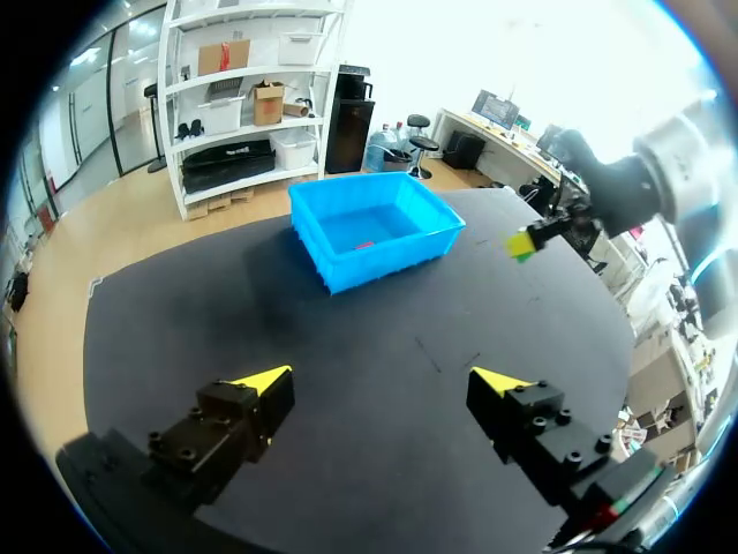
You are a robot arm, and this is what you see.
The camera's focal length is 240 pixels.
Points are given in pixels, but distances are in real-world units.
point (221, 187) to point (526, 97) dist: 3.47 m.
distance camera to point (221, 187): 1.33 m.
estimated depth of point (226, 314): 0.26 m.
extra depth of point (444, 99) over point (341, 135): 0.35 m.
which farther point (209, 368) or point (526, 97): Point (526, 97).
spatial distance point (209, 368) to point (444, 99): 2.96 m.
